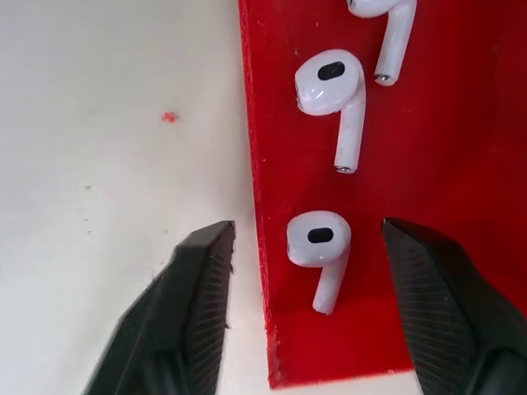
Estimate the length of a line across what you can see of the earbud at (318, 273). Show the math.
Physical span ≈ 3.0 cm
Endpoints: (318, 211), (318, 311)
Apparent span = 311 - 211 = 100 px
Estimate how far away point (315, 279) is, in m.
0.12
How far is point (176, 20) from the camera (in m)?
0.10
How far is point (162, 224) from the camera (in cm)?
11.1
